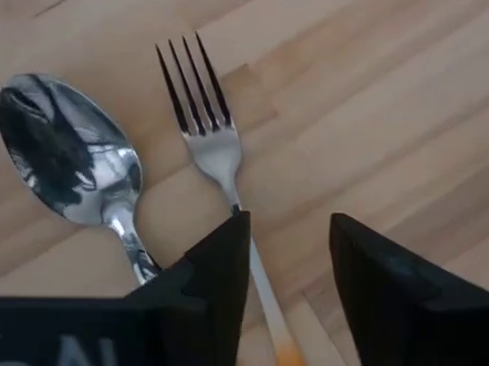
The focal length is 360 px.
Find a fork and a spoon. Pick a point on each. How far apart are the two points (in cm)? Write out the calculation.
Fork: at (211, 138), depth ≈ 14.7 cm
Spoon: at (69, 146), depth ≈ 12.8 cm
Offset in the image plane ≈ 4.9 cm
Depth offset = 14.7 - 12.8 = 1.9 cm
Straight-line distance = √(offset in the image plane² + depth offset²) = √(4.9² + 1.9²) = 5.3 cm
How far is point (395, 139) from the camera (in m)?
0.154
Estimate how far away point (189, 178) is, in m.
0.147
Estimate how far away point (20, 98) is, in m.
0.124
